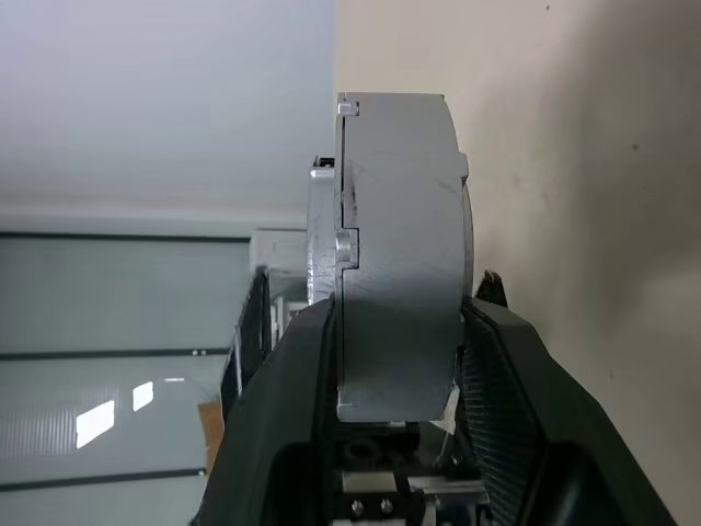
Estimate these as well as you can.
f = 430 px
> Are the camera and the spot at (610, 138) separated by more than 7.9 centimetres? Write 1 for yes and 0 for no.
1
> Camera-to-spot at (564, 67) range? (in centimeters) Number only.
17.5
> Depth estimate for the spot at (381, 151), please. (in centimeters) Number only.
9.8
> For the spot at (577, 181) and the spot at (382, 249), which is farther from the camera?
spot at (577, 181)
> Could you work out the distance between the spot at (547, 146) and the spot at (610, 138)? (in centimeters) Number only.
3.5
> How much distance separates the camera from the spot at (383, 306)? (in centimeters) Number only.
9.1
